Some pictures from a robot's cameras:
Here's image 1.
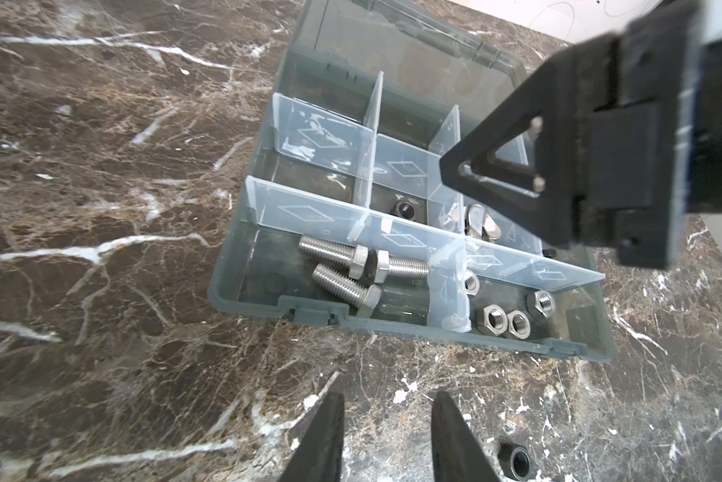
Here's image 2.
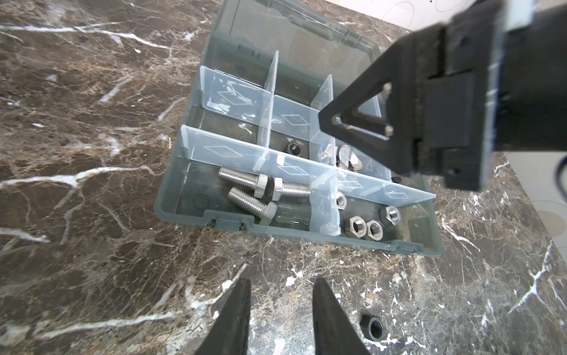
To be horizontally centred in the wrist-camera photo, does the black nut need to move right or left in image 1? left
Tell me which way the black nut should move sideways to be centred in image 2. left
